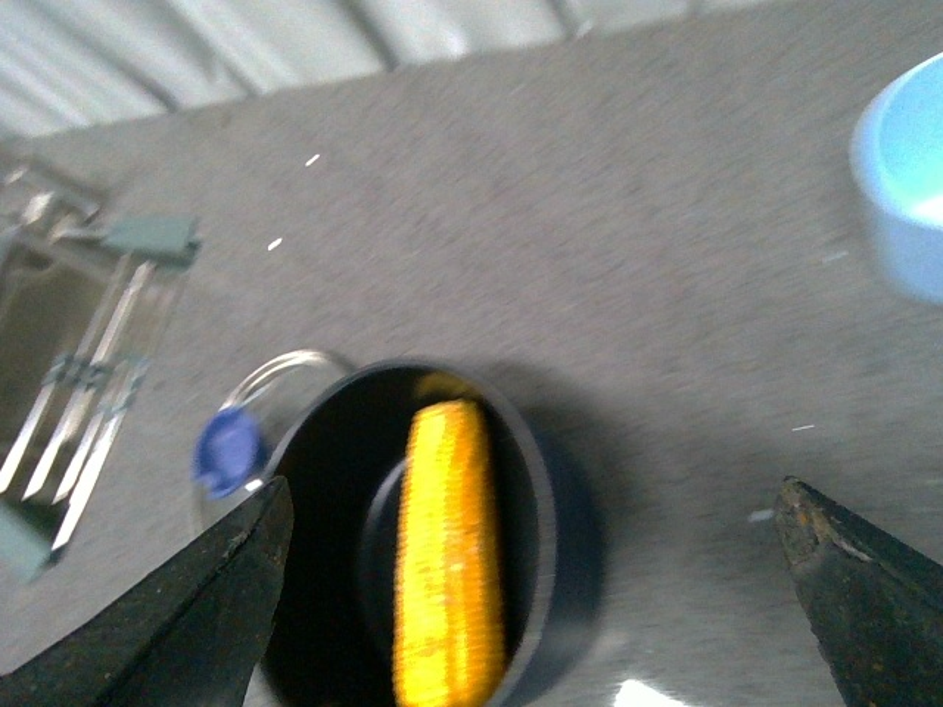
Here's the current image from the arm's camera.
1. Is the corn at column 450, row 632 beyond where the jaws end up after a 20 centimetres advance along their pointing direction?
no
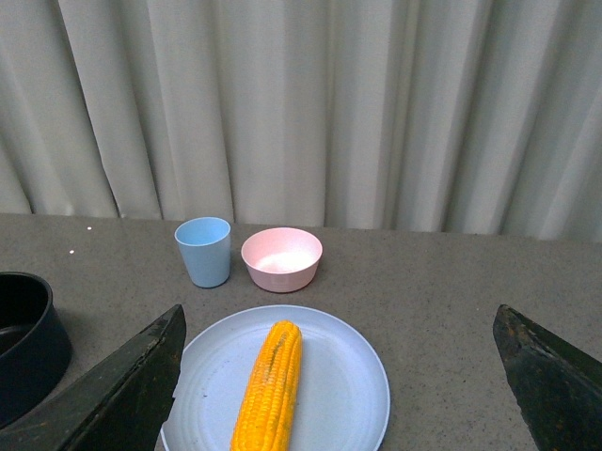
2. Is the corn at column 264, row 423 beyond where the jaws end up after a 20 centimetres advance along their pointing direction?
no
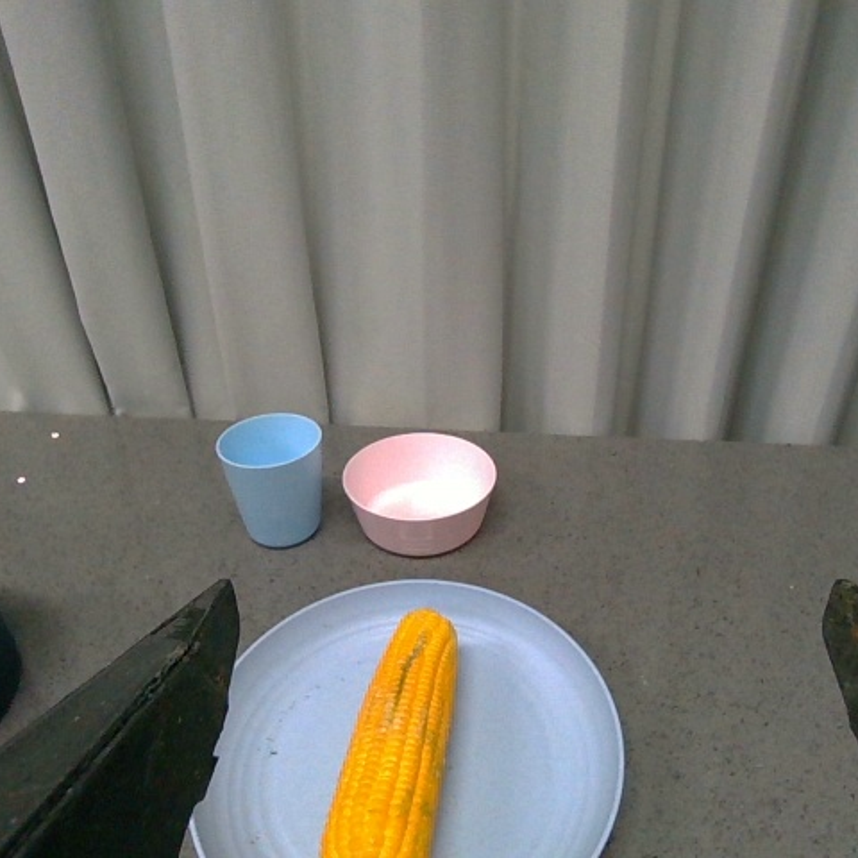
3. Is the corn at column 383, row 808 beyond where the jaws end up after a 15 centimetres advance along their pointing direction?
no
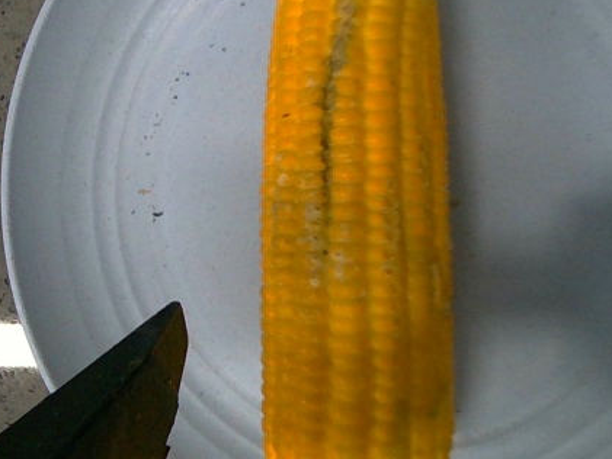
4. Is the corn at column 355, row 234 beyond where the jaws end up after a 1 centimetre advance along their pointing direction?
yes
